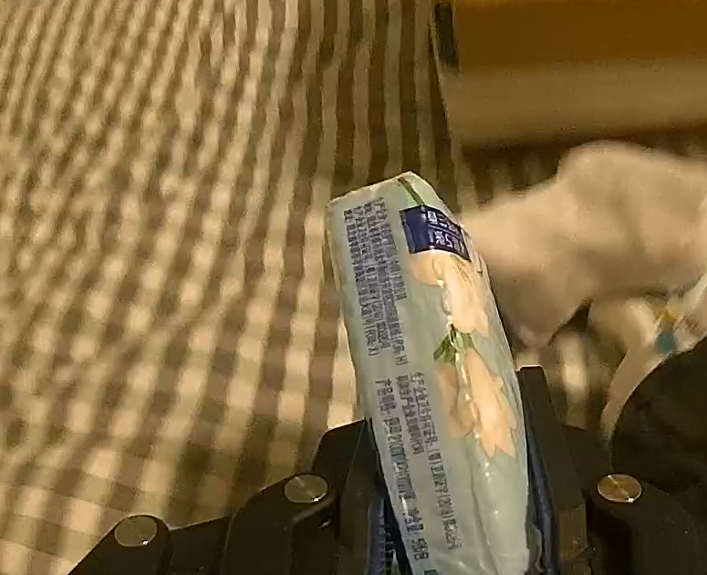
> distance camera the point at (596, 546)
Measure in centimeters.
roughly 6.9 cm
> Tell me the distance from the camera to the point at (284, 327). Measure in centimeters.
roughly 22.0 cm
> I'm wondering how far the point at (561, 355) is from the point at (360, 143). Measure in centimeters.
roughly 15.5 cm
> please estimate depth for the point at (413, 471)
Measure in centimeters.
roughly 8.1 cm
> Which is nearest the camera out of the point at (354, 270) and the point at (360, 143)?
the point at (354, 270)
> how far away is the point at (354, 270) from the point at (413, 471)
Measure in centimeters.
roughly 3.2 cm
